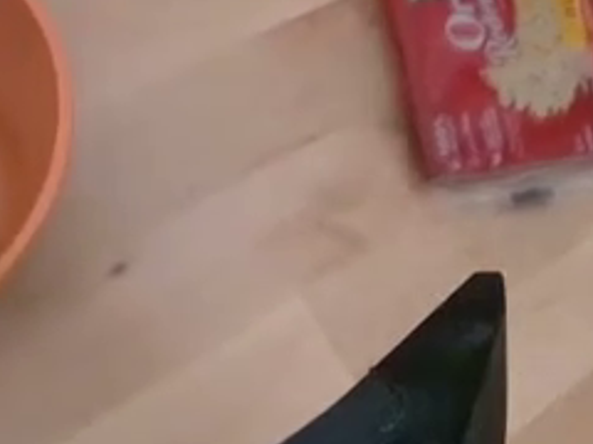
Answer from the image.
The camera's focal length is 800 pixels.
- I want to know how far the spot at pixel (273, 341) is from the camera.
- About 29.7 cm from the camera.
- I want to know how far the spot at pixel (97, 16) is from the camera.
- About 30.5 cm from the camera.
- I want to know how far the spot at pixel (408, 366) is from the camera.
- About 7.6 cm from the camera.
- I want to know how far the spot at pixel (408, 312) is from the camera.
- About 30.9 cm from the camera.
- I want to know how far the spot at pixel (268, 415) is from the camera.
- About 29.3 cm from the camera.
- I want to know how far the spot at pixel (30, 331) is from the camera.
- About 28.3 cm from the camera.
